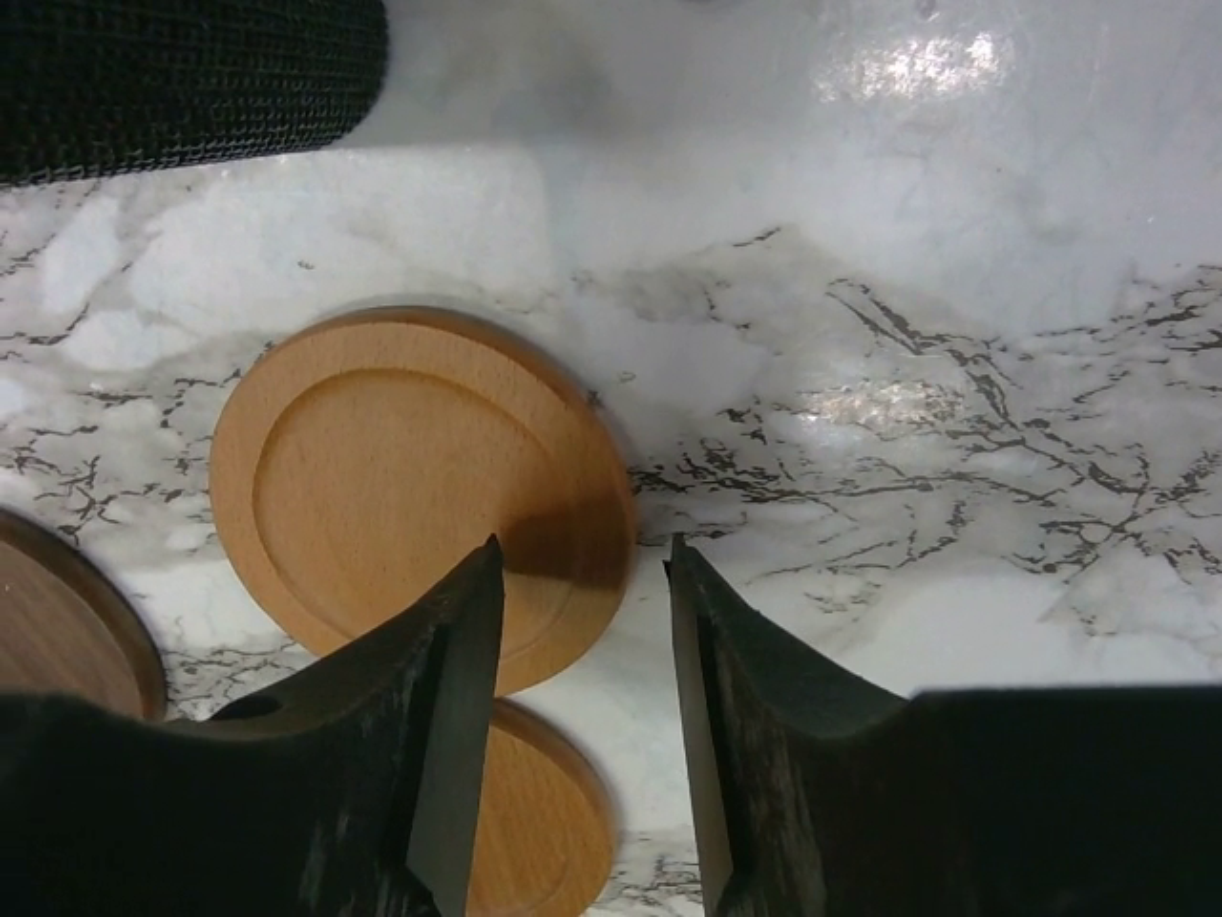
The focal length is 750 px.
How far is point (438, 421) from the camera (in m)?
0.145
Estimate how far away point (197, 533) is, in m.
0.170
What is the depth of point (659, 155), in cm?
12.5
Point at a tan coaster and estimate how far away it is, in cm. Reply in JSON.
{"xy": [396, 434], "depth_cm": 14.7}
